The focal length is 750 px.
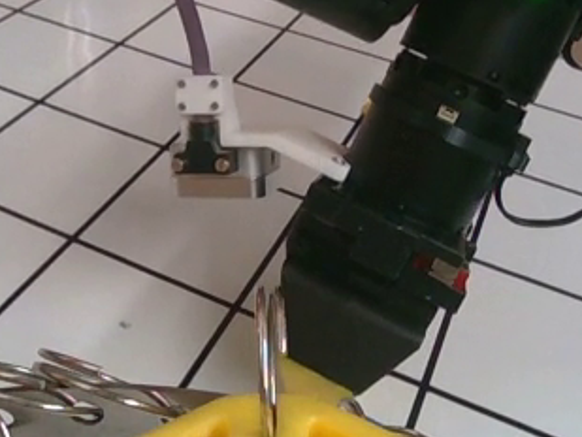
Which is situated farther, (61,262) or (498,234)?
(498,234)

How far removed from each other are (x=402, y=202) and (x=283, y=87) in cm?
29.4

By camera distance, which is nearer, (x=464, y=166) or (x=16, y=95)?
(x=464, y=166)

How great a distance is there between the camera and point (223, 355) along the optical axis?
0.361 m

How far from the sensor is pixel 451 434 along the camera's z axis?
1.131ft

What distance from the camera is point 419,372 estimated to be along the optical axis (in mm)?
368

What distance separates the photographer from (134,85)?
0.532m

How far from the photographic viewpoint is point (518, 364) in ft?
1.248

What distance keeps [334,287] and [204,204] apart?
0.561 feet

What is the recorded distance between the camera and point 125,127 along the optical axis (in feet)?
1.614

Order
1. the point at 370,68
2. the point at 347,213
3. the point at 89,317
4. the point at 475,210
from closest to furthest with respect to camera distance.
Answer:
the point at 347,213, the point at 475,210, the point at 89,317, the point at 370,68

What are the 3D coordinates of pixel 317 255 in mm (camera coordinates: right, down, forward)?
(10, 14, 293)

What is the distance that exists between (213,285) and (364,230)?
150 millimetres

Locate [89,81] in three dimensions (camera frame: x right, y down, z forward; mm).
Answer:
(-146, -99, 527)

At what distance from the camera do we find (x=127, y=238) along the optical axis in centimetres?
41.3

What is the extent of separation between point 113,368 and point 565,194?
0.311m

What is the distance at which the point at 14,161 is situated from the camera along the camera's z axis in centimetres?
45.0
